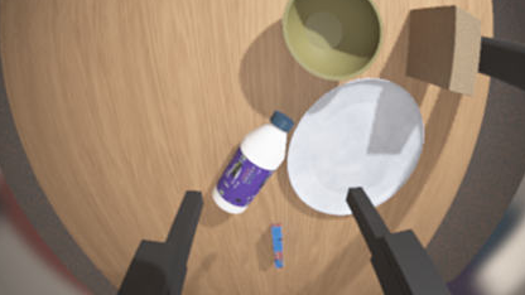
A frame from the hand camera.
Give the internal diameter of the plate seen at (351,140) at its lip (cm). About 24.2 centimetres.
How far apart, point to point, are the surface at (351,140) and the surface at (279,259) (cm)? About 26.7 centimetres.
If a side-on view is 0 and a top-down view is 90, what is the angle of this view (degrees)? About 63 deg.
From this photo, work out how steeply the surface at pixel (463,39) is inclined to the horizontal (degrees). About 0 deg.
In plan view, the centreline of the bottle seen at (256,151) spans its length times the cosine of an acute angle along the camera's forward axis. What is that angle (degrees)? About 32 deg.
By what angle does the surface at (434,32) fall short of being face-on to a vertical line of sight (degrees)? About 90 deg.
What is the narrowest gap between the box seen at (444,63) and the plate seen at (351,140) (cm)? About 2.2 centimetres.
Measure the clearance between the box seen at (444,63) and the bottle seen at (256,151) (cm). About 19.2 centimetres.
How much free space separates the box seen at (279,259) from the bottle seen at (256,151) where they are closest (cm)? About 8.5 centimetres.
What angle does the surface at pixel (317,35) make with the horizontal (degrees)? About 0 deg.
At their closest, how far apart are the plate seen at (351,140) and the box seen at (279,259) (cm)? About 7.3 centimetres.
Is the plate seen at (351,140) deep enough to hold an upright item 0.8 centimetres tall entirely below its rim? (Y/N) Y.
